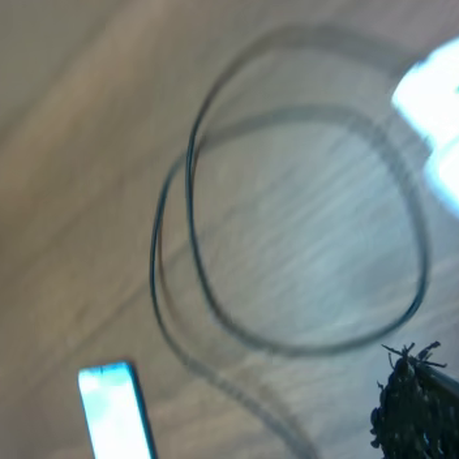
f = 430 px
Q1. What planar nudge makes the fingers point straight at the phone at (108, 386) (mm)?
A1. In the wrist camera view, aligning the jaws with the phone at (108, 386) takes a move of 79 mm to the left and 258 mm down.

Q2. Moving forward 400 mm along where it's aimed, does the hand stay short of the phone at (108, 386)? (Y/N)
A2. N.

